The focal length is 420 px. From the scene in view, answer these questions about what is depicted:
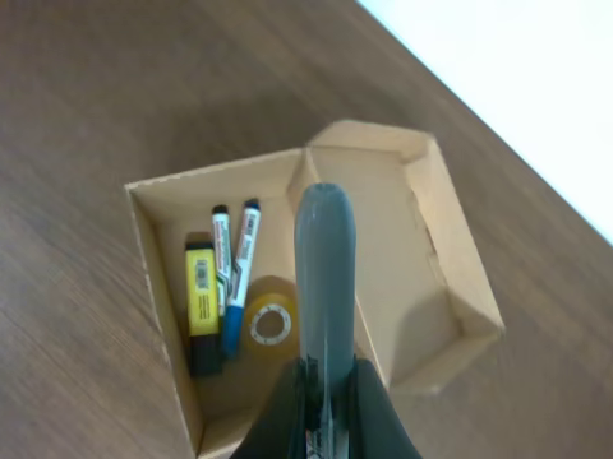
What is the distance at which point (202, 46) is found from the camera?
44.0 centimetres

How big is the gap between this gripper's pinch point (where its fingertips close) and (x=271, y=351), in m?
0.292

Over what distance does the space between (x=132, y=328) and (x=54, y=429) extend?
93 millimetres

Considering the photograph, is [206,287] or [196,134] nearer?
[206,287]

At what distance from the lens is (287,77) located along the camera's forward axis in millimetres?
450

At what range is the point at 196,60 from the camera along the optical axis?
0.435m

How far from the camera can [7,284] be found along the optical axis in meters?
0.358

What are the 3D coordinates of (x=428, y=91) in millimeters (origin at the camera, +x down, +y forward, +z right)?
(-163, 479, 144)

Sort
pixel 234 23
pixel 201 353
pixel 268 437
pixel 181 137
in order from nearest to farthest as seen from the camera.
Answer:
pixel 268 437
pixel 201 353
pixel 181 137
pixel 234 23

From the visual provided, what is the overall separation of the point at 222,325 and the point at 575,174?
41.8 cm

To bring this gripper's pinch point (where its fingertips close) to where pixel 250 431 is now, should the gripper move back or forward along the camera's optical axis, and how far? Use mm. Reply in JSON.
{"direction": "back", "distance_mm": 32}

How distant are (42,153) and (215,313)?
215 mm

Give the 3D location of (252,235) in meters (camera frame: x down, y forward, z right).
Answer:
(0.005, 0.387, -0.050)

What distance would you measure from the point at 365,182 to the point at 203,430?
0.790 ft

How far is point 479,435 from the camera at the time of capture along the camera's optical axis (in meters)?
0.397

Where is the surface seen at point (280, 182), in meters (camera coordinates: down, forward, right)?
(-0.043, 0.383, -0.023)

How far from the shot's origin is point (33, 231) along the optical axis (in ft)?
1.216

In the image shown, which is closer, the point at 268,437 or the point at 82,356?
the point at 268,437

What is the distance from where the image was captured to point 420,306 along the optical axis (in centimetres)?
35.3

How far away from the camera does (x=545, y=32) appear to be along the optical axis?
367mm

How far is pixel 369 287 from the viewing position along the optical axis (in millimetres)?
319

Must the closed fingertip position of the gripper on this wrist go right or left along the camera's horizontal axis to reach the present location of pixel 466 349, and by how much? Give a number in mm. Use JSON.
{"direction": "right", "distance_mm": 127}

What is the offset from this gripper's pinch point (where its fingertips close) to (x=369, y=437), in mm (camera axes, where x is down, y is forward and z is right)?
(-4, -35, 4)

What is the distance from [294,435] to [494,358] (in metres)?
0.416

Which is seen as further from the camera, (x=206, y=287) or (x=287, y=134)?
(x=287, y=134)

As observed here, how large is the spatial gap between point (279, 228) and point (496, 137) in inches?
11.28

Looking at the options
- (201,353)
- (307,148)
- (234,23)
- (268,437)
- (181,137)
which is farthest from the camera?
(234,23)
